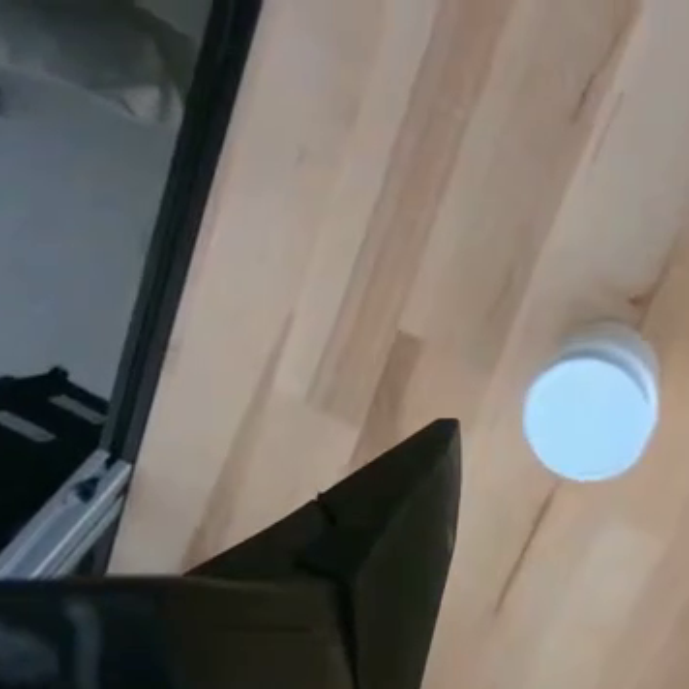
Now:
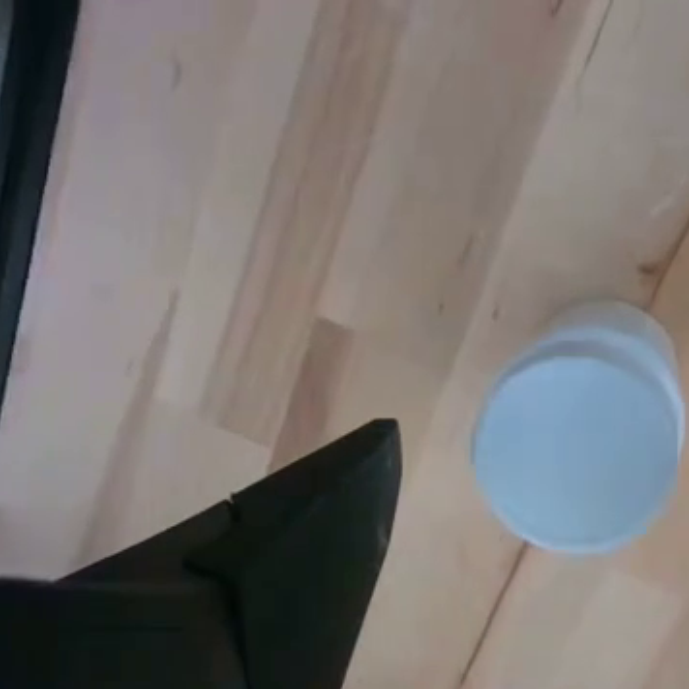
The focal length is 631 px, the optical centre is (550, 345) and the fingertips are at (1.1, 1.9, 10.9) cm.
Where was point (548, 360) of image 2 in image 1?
[568, 362]
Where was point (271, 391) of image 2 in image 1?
[362, 385]
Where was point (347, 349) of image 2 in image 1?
[419, 354]
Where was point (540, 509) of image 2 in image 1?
[564, 466]
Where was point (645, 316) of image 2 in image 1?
[635, 333]
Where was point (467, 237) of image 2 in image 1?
[508, 272]
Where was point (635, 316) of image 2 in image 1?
[628, 333]
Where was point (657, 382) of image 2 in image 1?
[642, 380]
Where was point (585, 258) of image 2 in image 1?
[591, 291]
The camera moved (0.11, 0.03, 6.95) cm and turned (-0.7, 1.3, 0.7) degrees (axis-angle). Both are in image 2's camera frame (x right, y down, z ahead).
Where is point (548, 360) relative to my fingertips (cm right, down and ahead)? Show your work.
Match in image 1: (568, 362)
Lens distortion: small
With the camera's turn undone = (568, 362) rotated by (0.7, -1.3, -0.7) degrees = (554, 354)
Parallax in x = 554 - 548 = 6 px, too small to triangulate
Estimated depth ~ 12.2 cm
Right of the camera = (x - centre x) * depth / focal length = (548 - 550) * 12.2 / 631 = 0.0 cm
Down from the camera = (y - centre y) * depth / focal length = (360 - 345) * 12.2 / 631 = 0.3 cm
Offset = (right, down, depth) - fingertips = (0.0, 0.3, 12.2) - (1.1, 1.9, 10.9) = (-1.1, -1.6, 1.3) cm
Between the fingers? no
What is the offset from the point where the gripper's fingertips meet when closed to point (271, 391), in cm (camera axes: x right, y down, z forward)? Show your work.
Match in image 1: (362, 385)
Lens distortion: small
With the camera's turn undone = (362, 385) rotated by (0.7, -1.3, -0.7) degrees = (347, 380)
Parallax in x = 347 - 271 = 76 px
Pixels from centre = 347 - 550 = -203 px
Depth = (focal length * move right - pixels from centre * move ahead) / parallax = (631 * 0.11 - (-203) * 6.95) / 76 = (69.41 - (-1410.85)) / 76 = 1480.26 / 76 = 19.5 cm
Right of the camera = (x - centre x) * depth / focal length = (271 - 550) * 19.5 / 631 = -8.6 cm
Down from the camera = (y - centre y) * depth / focal length = (391 - 345) * 19.5 / 631 = 1.4 cm
Offset = (right, down, depth) - fingertips = (-8.6, 1.4, 19.5) - (1.1, 1.9, 10.9) = (-9.7, -0.5, 8.6) cm
Between the fingers? no
